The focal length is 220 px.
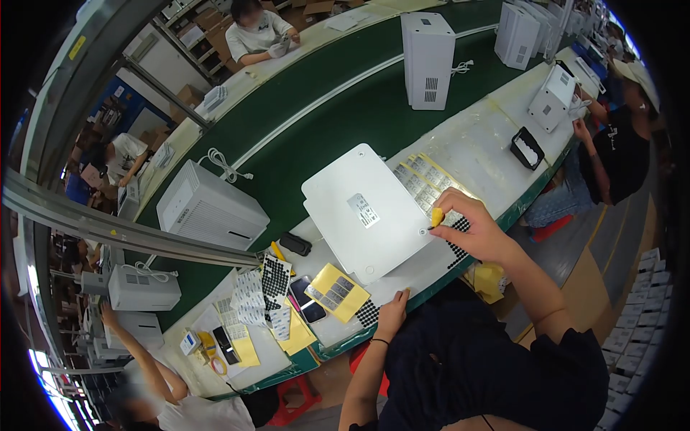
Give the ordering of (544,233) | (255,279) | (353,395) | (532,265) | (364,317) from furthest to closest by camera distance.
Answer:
(544,233), (255,279), (364,317), (353,395), (532,265)

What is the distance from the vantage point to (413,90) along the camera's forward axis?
656mm

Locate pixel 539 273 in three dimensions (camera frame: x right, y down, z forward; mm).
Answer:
(306, 79, 234)

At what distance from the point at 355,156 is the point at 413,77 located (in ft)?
1.647

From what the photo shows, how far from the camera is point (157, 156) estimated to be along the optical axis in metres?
1.061

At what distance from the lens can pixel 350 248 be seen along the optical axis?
319 mm

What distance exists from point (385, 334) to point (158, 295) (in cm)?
93.5

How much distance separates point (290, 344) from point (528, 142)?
3.736ft

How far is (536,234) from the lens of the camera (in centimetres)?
106.0

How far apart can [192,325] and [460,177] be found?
120.7cm

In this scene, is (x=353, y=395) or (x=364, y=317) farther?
(x=364, y=317)

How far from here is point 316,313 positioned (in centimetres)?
63.9

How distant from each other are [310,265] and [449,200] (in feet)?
1.702

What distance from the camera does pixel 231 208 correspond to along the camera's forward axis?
636 millimetres

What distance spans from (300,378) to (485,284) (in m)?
1.349

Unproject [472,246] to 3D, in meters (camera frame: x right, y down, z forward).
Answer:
(0.169, 0.031, 0.252)

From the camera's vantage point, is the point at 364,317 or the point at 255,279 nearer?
the point at 364,317

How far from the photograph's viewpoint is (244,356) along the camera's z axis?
2.130 feet

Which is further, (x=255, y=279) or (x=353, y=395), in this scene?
(x=255, y=279)

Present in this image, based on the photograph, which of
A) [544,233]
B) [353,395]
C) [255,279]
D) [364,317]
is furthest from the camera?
[544,233]

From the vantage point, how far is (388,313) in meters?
0.535

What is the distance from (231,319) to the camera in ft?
2.288

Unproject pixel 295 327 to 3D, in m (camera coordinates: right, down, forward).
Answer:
(-0.151, 0.338, 0.648)
